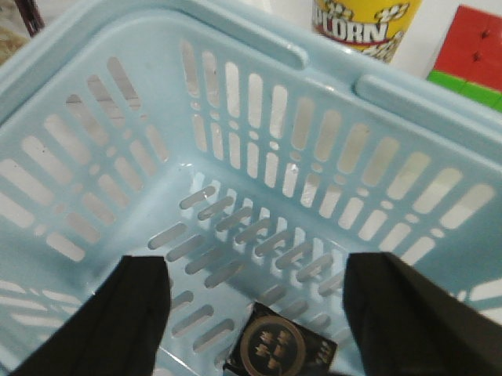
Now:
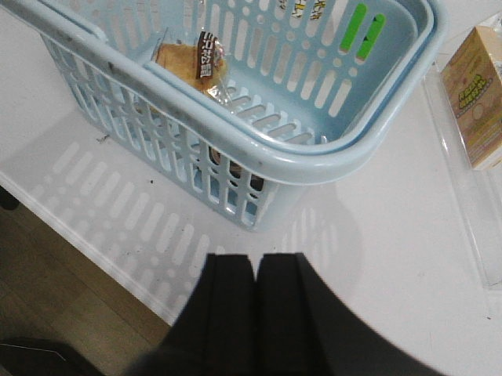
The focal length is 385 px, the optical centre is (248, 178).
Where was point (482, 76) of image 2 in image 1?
out of view
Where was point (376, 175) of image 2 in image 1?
hidden
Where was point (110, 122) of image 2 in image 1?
hidden
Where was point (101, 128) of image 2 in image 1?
hidden
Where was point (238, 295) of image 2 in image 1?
on the gripper
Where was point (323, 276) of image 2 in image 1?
out of view
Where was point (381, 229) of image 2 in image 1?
out of view
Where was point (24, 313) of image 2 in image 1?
out of view
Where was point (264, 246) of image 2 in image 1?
out of view
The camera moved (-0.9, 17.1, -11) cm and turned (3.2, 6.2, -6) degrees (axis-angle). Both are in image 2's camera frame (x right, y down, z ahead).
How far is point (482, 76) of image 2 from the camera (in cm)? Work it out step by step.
In image 1: out of view, so can't triangulate
Estimated depth ≈ 44.8 cm
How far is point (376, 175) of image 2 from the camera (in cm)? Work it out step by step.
In image 1: hidden, so can't triangulate
Estimated depth ≈ 44.5 cm
